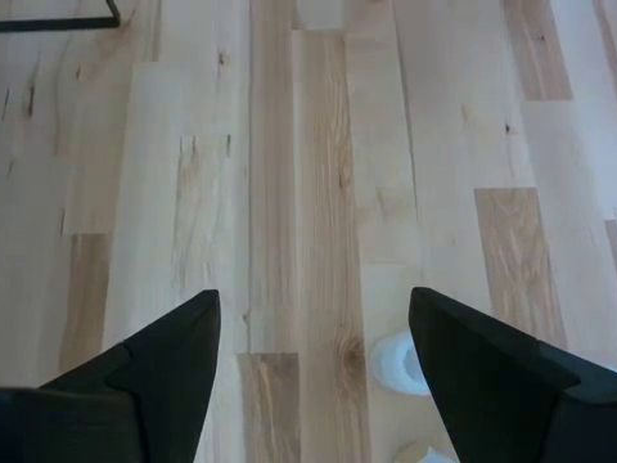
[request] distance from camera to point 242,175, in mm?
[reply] about 312 mm
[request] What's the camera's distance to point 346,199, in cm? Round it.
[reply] about 31 cm
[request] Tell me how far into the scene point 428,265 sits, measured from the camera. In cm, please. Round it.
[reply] about 30 cm
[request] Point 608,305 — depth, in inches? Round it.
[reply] about 12 in
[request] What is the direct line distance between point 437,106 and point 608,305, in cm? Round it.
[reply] about 19 cm
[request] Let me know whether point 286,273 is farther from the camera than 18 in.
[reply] no
